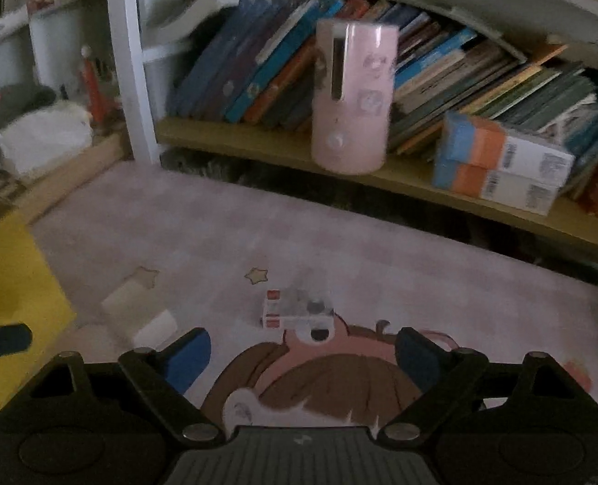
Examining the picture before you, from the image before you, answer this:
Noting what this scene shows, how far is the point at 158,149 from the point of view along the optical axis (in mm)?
477

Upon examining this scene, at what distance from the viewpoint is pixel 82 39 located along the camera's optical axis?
24.41 inches

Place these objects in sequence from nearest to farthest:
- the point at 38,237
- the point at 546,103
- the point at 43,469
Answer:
1. the point at 43,469
2. the point at 546,103
3. the point at 38,237

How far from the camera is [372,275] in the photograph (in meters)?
0.306

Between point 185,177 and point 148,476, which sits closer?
point 148,476

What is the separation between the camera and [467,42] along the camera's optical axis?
306 mm

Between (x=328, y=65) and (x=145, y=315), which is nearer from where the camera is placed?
(x=145, y=315)

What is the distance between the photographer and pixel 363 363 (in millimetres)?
236

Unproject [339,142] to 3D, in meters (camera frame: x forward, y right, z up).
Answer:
(0.339, 0.041, 0.103)

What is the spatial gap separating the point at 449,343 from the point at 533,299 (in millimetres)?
119

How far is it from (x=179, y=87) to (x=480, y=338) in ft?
1.716

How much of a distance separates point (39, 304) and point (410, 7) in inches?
18.27

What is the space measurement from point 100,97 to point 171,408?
23.77 inches

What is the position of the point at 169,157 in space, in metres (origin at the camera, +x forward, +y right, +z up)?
(0.498, -0.202, 0.133)

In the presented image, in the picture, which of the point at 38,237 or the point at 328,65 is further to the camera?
the point at 38,237

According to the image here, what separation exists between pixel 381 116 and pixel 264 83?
181 mm

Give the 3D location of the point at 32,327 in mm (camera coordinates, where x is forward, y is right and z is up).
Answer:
(209, -216, -67)

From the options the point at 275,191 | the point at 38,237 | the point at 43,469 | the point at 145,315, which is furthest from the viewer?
the point at 275,191

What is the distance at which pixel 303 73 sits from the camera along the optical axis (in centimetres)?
39.1

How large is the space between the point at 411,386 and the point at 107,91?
0.725 metres

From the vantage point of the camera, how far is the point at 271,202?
392 mm

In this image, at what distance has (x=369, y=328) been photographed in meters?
0.261

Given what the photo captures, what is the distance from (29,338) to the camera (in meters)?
0.164
